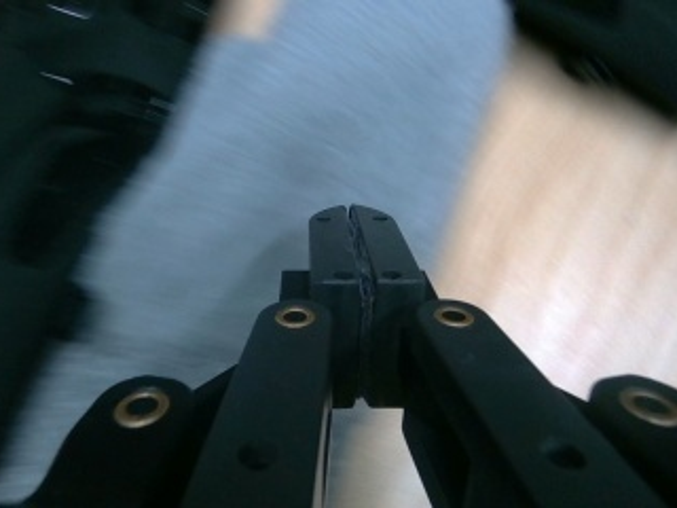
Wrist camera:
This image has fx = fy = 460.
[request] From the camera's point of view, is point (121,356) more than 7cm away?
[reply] Yes
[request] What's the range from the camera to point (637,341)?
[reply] It's roughly 15.2cm from the lens.
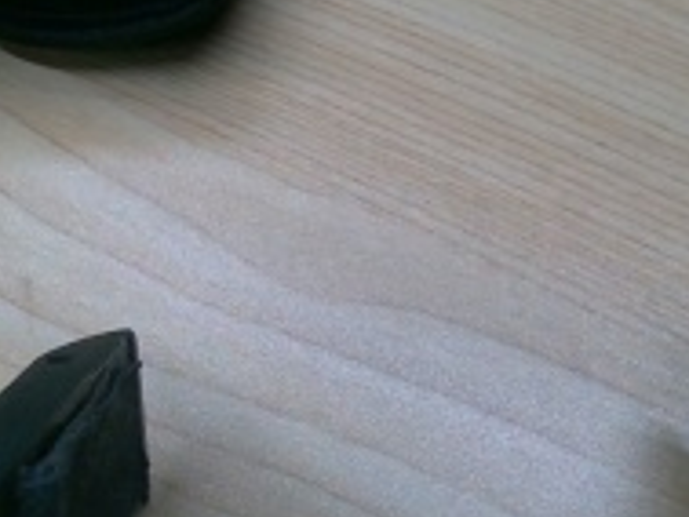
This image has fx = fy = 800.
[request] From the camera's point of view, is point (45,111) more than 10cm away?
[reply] Yes
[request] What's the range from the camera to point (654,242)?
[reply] It's roughly 12.6cm from the lens.
